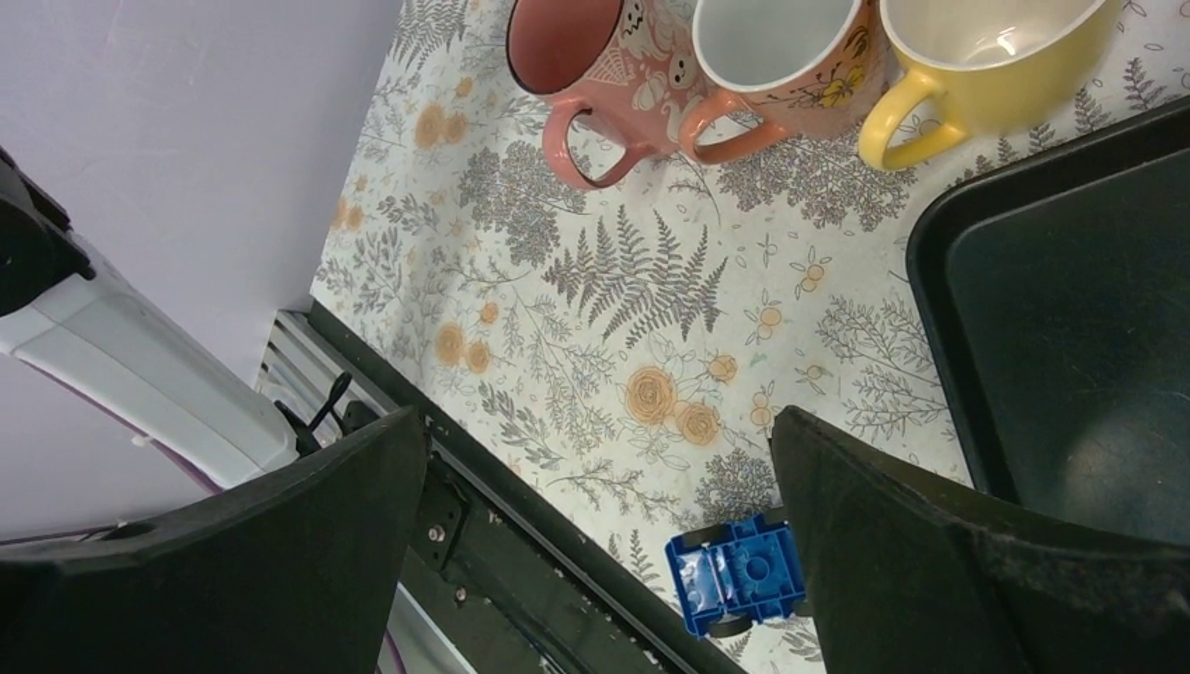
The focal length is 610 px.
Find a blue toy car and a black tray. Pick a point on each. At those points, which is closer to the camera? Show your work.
Blue toy car: pixel (733, 560), depth ≈ 34.2 cm
Black tray: pixel (1047, 263), depth ≈ 29.0 cm
Depths: 29.0 < 34.2
Closer: black tray
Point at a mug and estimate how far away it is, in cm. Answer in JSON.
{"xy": [956, 45], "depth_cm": 31.4}
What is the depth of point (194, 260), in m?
0.652
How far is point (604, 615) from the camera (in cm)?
42.3
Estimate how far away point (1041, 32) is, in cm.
29.9
